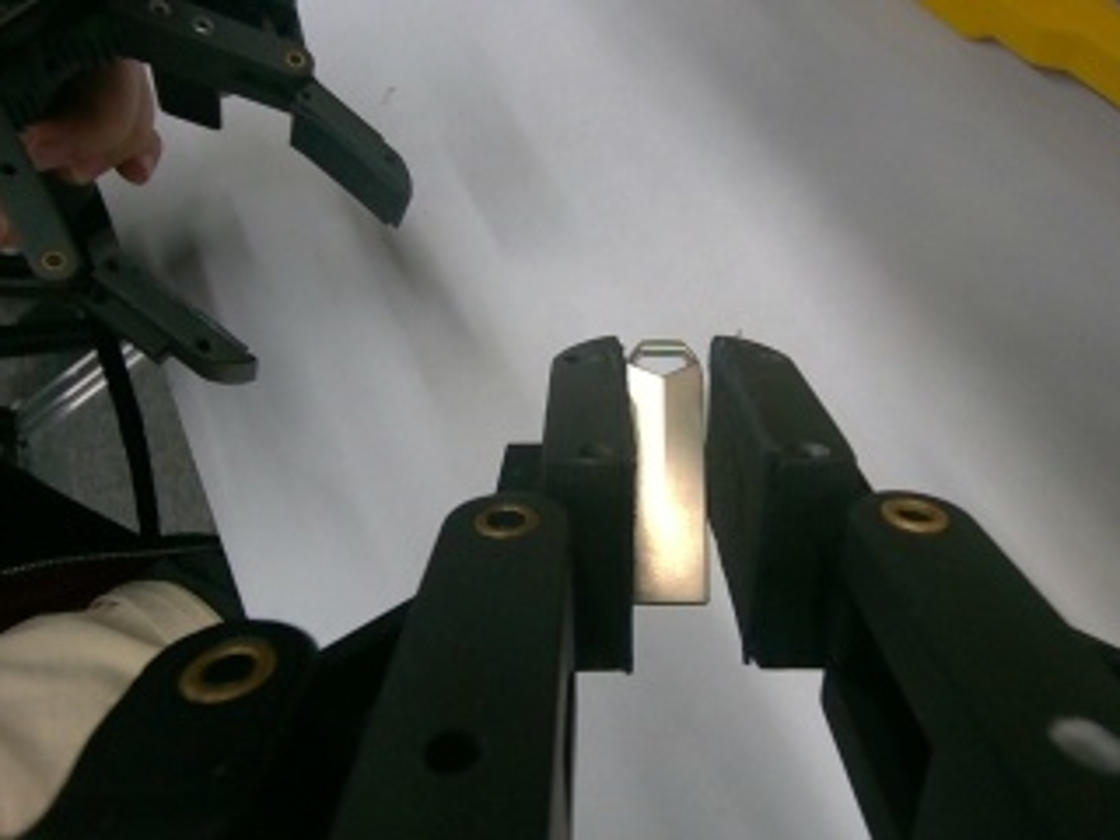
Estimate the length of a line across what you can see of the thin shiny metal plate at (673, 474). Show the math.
Physical size ≈ 3.4 cm
Opposite edges: (664, 340), (673, 602)
Apparent size = √((673 − 664)² + (602 − 340)²) = 262 px
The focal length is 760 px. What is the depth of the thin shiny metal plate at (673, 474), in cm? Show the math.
Depth = focal length × physical size / apparent size = 760 × 3.4 / 262 = 9.9 cm
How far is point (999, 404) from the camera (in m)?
0.195
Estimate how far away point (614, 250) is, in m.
0.247
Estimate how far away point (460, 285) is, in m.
0.261
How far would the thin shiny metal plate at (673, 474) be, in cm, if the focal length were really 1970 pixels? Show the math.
Depth = focal length × physical size / apparent size = 1970 × 3.4 / 262 = 25.6 cm
